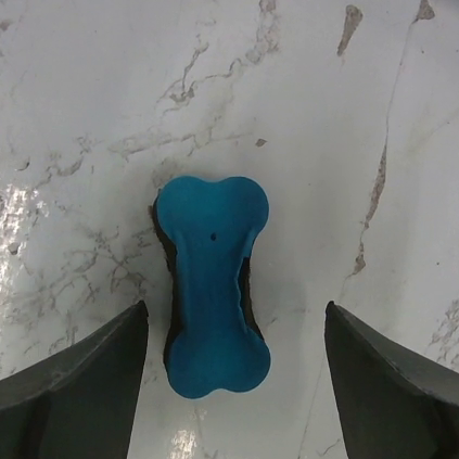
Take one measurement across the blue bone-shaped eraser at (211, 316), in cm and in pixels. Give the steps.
Actual span ≈ 7.0 cm
Edge pixels: (210, 182), (212, 390)
Span in pixels = √((212 − 210)² + (390 − 182)²) = 208 px
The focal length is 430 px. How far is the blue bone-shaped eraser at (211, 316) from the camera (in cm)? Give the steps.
Depth = focal length × actual span ÷ span in pixels = 430 × 7.0 ÷ 208 = 14.5 cm
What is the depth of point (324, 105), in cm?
16.8
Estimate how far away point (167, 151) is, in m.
0.154
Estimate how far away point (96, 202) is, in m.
0.149
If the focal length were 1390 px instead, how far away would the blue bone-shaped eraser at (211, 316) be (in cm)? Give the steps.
Depth = focal length × actual span ÷ span in pixels = 1390 × 7.0 ÷ 208 = 46.8 cm
